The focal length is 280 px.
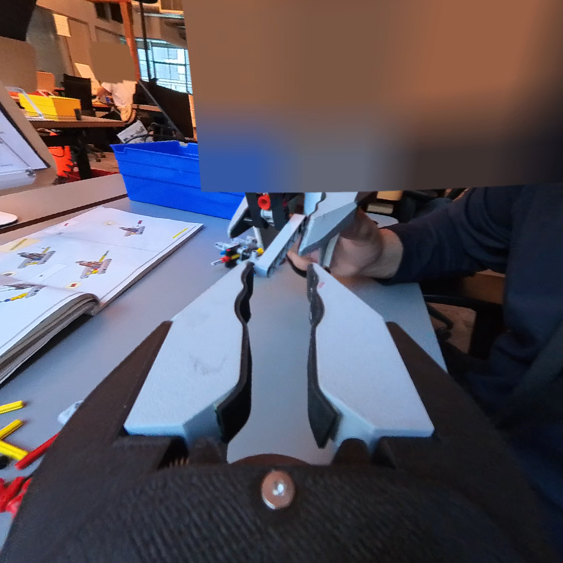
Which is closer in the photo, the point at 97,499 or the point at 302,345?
the point at 97,499

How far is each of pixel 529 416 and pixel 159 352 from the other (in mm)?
285

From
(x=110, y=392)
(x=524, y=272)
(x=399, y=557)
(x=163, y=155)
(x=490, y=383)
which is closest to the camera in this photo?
(x=399, y=557)

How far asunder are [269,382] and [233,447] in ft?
0.186

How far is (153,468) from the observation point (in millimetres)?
55

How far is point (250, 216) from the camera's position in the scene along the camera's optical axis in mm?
189

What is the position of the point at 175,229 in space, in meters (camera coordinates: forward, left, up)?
(0.469, 0.176, 0.083)

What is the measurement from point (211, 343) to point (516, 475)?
3.00 inches

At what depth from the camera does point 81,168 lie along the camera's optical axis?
6.931 feet

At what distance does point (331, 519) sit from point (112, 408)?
2.10 inches

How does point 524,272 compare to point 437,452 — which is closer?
point 437,452

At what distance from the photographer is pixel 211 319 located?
94 millimetres

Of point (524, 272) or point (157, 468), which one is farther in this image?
point (524, 272)

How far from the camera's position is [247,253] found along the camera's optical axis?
14.93 inches

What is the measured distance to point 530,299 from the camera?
248mm

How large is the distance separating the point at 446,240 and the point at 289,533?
0.427 m

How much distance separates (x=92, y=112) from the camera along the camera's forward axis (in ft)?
12.876

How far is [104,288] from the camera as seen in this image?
30.2cm

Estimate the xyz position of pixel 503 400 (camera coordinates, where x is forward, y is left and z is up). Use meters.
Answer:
(0.266, -0.210, -0.113)

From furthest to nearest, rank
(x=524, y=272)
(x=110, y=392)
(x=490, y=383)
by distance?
(x=490, y=383)
(x=524, y=272)
(x=110, y=392)

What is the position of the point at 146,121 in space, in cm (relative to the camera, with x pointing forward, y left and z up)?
(344.6, 161.8, 188.9)

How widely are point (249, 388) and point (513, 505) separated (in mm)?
60

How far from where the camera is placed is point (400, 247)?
368 mm
